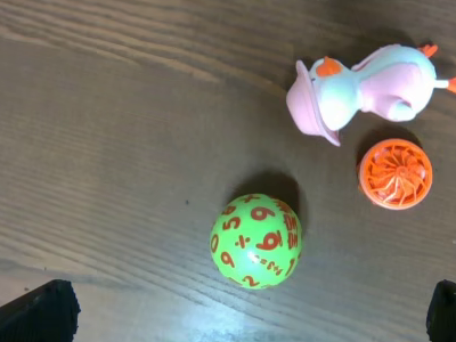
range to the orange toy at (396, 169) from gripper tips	8.2in
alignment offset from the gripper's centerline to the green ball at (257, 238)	right 0.3in and down 2.8in
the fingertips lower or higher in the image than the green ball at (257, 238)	lower
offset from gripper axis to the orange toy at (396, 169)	right 4.3in and down 1.8in
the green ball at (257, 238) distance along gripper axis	4.8in
